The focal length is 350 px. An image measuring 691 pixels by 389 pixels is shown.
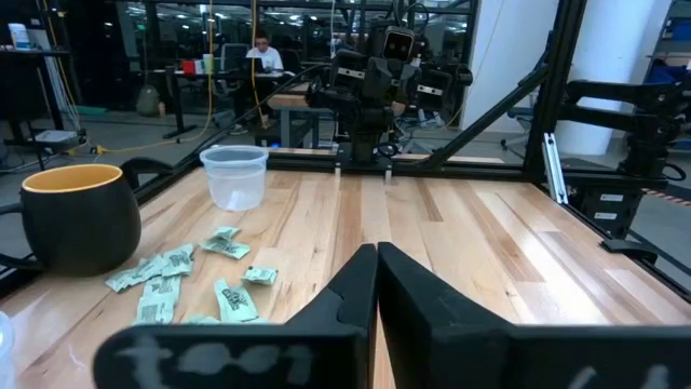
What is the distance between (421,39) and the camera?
57.9 centimetres

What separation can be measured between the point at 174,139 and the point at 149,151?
461 mm

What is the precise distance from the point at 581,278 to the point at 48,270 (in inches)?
24.47

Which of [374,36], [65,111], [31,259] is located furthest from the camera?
[65,111]

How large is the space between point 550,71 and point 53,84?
4319 mm

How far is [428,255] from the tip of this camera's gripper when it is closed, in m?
0.375

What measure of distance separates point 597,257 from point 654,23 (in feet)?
17.595

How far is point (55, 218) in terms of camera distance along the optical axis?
1.129 ft

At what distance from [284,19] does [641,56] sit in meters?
4.341

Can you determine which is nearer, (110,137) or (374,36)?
(374,36)

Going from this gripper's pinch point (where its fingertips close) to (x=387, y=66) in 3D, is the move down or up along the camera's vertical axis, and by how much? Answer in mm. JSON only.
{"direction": "up", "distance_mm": 231}

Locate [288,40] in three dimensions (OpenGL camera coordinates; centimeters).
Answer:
(-67.6, 178.9, -396.4)

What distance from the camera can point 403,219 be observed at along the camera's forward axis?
56.8cm

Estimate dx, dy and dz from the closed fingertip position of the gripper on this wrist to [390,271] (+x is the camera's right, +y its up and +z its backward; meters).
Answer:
(0.000, 0.001, 0.025)

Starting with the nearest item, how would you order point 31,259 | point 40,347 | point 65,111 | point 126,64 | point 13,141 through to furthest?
point 40,347 < point 31,259 < point 13,141 < point 65,111 < point 126,64

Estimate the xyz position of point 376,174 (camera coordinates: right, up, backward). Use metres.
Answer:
(0.062, 0.051, -0.771)

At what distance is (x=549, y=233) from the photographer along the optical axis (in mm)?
545

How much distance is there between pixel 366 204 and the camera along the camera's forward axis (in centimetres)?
61.7

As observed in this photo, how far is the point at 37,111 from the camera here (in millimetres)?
3294

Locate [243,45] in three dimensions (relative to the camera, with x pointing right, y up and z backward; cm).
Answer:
(-109.6, 158.9, -364.1)

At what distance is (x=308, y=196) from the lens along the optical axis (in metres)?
0.643

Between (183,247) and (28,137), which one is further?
(28,137)

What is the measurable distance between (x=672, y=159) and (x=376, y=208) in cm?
69.0

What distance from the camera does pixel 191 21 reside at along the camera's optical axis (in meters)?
3.971

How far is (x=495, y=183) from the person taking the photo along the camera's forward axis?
0.756 m

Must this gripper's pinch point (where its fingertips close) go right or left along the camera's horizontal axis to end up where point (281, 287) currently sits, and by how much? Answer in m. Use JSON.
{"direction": "left", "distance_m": 0.085}

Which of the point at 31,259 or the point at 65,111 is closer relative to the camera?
the point at 31,259
